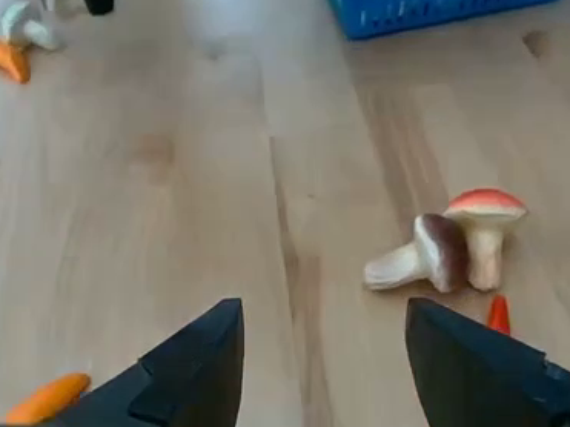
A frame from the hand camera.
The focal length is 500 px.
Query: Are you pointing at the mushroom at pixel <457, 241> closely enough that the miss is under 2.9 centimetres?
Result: Nope
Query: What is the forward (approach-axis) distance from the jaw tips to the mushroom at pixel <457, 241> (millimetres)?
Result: Close to 61 millimetres.
